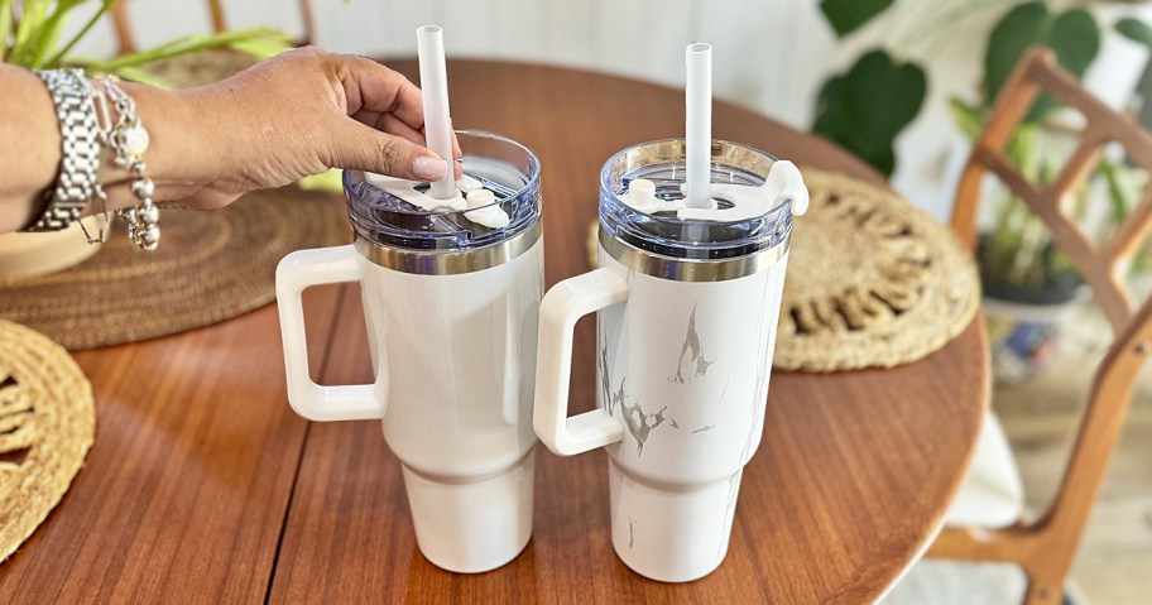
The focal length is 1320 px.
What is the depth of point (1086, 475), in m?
1.07
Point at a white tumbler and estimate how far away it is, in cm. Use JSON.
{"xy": [671, 356], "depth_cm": 62.0}
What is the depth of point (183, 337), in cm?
92.2
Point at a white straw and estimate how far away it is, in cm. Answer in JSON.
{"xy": [436, 104], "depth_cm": 61.6}
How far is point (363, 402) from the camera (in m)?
0.68
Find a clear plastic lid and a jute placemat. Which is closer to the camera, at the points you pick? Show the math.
Clear plastic lid: at (445, 221), depth ≈ 61.5 cm
Jute placemat: at (868, 282), depth ≈ 98.0 cm
Depths: 61.5 < 98.0
Closer: clear plastic lid
